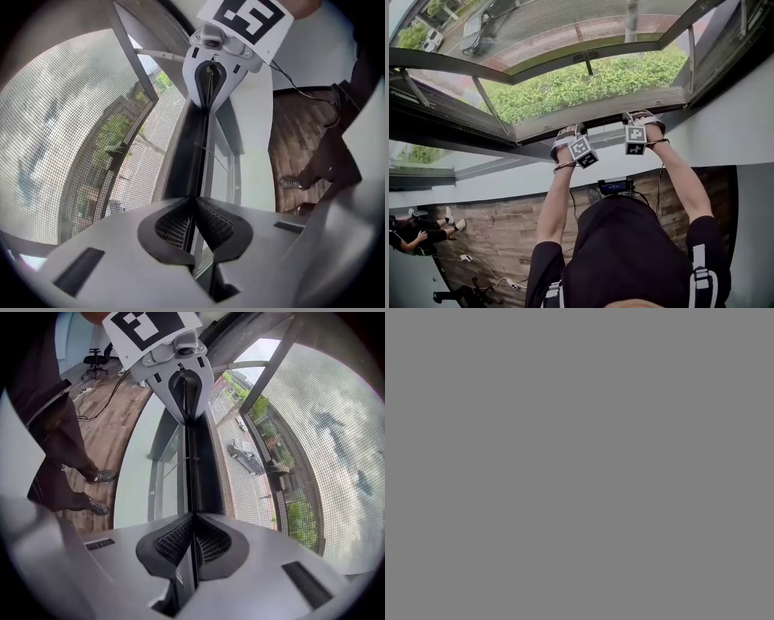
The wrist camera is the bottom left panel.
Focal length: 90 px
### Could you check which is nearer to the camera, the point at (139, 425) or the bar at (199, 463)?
the bar at (199, 463)

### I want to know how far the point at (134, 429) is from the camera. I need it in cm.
Maybe 95.2 centimeters.

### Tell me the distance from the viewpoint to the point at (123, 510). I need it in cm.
Around 65.8 centimeters.

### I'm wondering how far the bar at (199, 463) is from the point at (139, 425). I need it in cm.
approx 123.2 centimeters

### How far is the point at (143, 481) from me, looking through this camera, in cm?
The point at (143, 481) sits about 82.9 centimeters away.

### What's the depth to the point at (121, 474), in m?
Depth: 0.740 meters.

